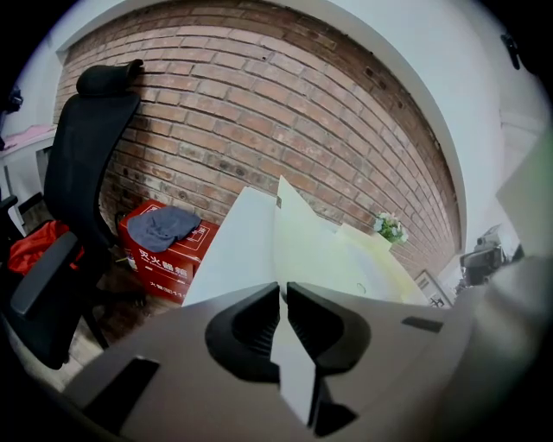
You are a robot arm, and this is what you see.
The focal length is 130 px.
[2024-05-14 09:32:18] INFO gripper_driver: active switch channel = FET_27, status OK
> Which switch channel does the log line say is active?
FET_27
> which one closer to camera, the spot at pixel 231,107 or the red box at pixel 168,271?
The spot at pixel 231,107
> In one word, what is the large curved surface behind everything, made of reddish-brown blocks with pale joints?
Wall
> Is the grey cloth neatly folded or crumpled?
Crumpled in a heap
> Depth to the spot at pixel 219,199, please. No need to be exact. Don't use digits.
Forty-nine centimetres
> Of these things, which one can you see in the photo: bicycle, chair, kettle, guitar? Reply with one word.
Chair
